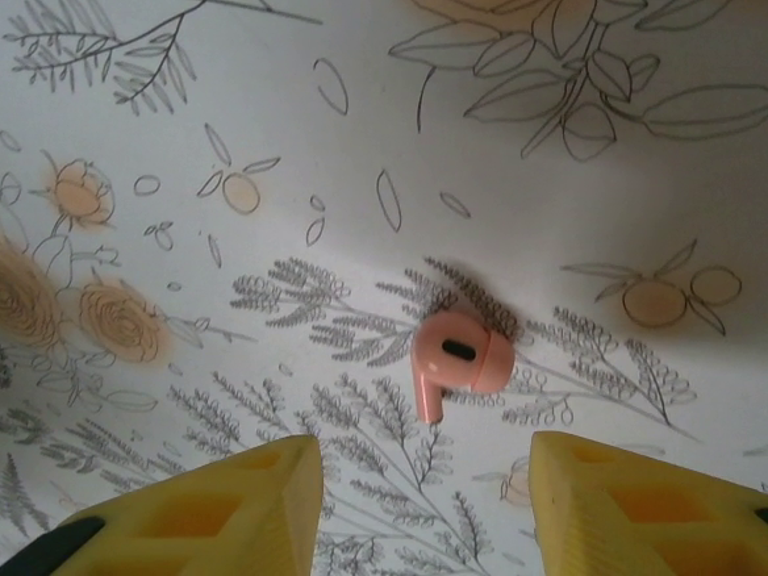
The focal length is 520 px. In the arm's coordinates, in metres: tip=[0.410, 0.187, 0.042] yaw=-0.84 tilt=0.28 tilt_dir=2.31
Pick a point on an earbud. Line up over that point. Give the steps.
Earbud: at (458, 353)
Going straight down, the gripper lands at: (446, 396)
Gap right in the picture: about 0.002 m
Gap up in the picture: about 0.011 m
Picture right, in the arm's axes = (cos(yaw), sin(yaw)) = (cos(-0.84), sin(-0.84)) = (0.667, -0.745)
Picture up, in the arm's axes = (-sin(yaw), cos(yaw)) = (0.745, 0.667)
Move = gap right * picture right + gap up * picture up = 0.002 * (0.667, -0.745) + 0.011 * (0.745, 0.667) = (0.010, 0.006) m
Goal = tip + move = (0.410, 0.187) + (0.010, 0.006) = (0.420, 0.193) m
Length of the move = sqrt(0.010^2 + 0.006^2) = 0.012 m
Already lined up (within 0.02 m)? 0.012 < 0.02, so yes
